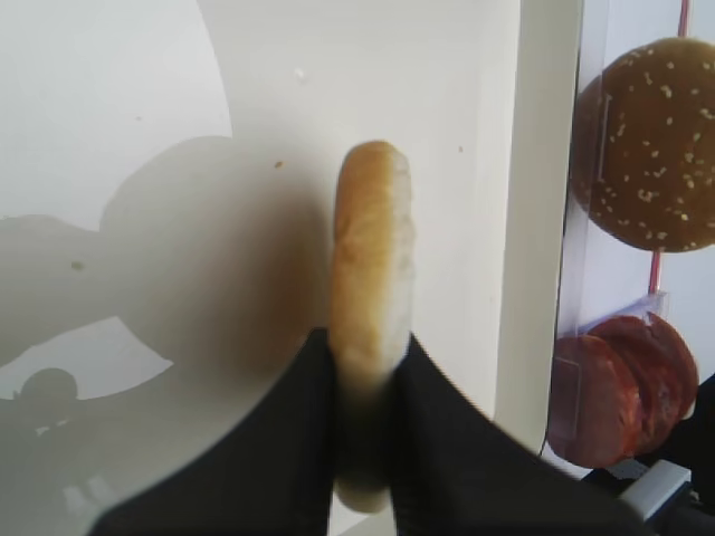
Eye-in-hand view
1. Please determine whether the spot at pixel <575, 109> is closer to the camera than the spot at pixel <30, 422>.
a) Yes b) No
b) No
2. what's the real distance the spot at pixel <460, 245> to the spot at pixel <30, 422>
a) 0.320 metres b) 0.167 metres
b) 0.167 metres
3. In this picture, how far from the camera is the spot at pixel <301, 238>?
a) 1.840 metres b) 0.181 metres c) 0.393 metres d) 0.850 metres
b) 0.181 metres
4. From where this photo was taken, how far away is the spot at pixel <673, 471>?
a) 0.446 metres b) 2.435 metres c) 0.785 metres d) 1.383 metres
a) 0.446 metres
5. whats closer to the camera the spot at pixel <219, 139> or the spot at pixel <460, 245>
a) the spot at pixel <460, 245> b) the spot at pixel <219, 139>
b) the spot at pixel <219, 139>
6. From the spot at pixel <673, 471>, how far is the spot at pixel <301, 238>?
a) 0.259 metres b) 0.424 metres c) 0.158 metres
b) 0.424 metres
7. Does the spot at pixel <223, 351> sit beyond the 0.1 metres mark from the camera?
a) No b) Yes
b) Yes
